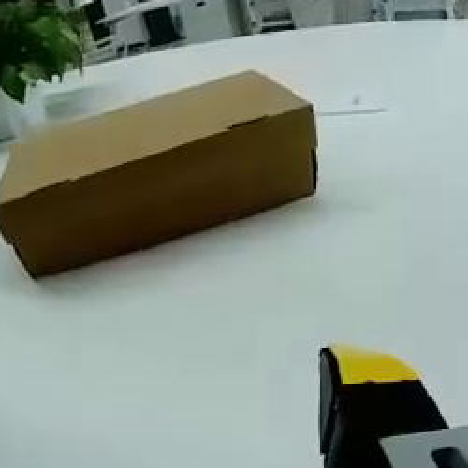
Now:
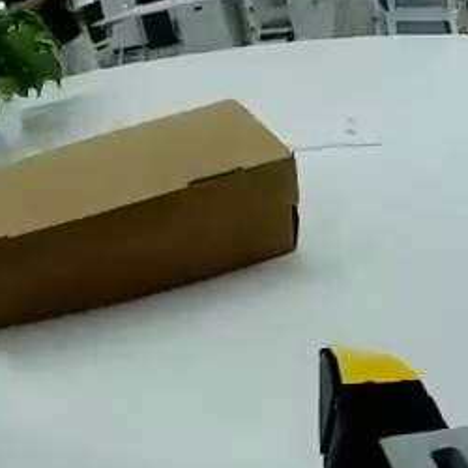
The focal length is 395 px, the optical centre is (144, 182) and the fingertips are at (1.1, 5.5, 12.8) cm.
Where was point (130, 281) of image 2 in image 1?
[164, 225]
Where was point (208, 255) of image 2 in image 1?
[236, 199]
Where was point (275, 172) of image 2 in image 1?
[296, 119]
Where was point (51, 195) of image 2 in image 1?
[102, 148]
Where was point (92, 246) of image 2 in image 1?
[142, 187]
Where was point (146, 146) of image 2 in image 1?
[178, 108]
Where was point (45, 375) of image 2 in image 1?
[89, 313]
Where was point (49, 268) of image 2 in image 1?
[102, 210]
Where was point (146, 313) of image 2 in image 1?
[180, 253]
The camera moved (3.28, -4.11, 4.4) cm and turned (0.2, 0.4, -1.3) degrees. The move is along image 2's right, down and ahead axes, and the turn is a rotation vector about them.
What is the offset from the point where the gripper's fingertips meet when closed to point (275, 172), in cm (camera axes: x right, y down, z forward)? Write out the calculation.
In image 1: (296, 119)
Lens distortion: too large to triangulate
Depth by eye ≈ 27.3 cm
Right of the camera ≈ 9.4 cm
Down from the camera ≈ -0.7 cm
Offset = (right, down, depth) − fingertips = (9.4, -0.7, 27.3) − (1.1, 5.5, 12.8) = (8.3, -6.2, 14.5) cm
Between the fingers? no
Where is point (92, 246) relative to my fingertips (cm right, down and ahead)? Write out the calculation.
In image 1: (142, 187)
Lens distortion: small
Corrected for the turn = (142, 187) rotated by (-0.2, -0.4, 1.3) degrees = (139, 188)
Parallax in y = 188 − 246 = -58 px
Pixels from centre = 188 − 182 = 6 px
Depth = (focal length × move down − pixels from centre × move ahead) / parallax = (395 × (-4.11) − 6 × 4.4) / (-58) = (-1623.45 − 26.4) / (-58) = -1649.85 / (-58) = 28.4 cm
Right of the camera = (x − centre x) × depth / focal length = (92 − 144) × 28.4 / 395 = -3.7 cm
Down from the camera = (y − centre y) × depth / focal length = (246 − 182) × 28.4 / 395 = 4.6 cm
Offset = (right, down, depth) − fingertips = (-3.7, 4.6, 28.4) − (1.1, 5.5, 12.8) = (-4.8, -0.9, 15.6) cm
Between the fingers? no
